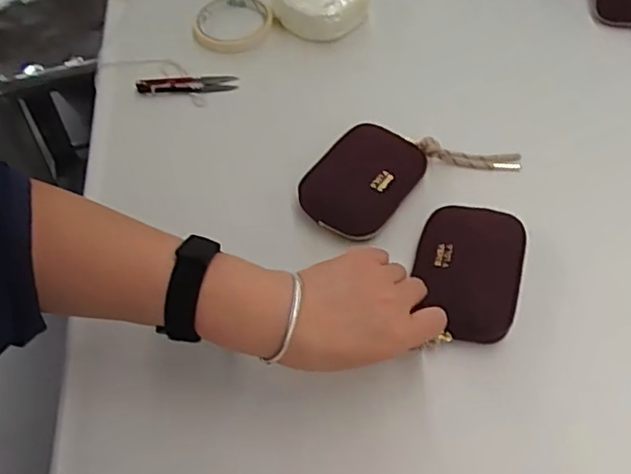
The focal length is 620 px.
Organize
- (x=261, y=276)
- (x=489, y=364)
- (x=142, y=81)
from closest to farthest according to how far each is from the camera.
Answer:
(x=261, y=276) → (x=489, y=364) → (x=142, y=81)

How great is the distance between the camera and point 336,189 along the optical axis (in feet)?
1.763

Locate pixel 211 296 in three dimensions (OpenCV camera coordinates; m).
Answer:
(-0.067, 0.038, 0.397)

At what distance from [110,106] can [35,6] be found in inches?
28.62

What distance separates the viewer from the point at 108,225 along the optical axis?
40.3 cm

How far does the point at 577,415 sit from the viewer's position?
1.621ft

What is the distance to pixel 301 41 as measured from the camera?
690 millimetres

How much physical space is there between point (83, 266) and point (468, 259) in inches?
11.44

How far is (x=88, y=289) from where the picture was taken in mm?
399

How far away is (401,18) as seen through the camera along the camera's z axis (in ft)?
2.858

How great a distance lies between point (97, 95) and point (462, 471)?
53.1 cm

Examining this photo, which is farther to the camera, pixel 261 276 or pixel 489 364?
pixel 489 364

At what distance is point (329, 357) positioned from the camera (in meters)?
0.401

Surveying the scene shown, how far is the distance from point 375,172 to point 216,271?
203 millimetres

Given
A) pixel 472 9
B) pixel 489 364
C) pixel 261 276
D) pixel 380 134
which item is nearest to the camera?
pixel 261 276

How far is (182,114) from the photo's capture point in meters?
0.647

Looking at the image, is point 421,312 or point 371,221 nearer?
point 421,312

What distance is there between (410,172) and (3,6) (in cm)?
115.5

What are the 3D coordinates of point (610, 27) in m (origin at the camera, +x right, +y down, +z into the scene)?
(0.336, -0.238, 0.700)

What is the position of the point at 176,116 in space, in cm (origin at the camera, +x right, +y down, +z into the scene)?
(-14.6, -12.6, 64.6)

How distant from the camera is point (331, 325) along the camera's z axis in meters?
0.398

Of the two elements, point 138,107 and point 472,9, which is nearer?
point 138,107

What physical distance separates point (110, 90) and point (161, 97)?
6.0 cm
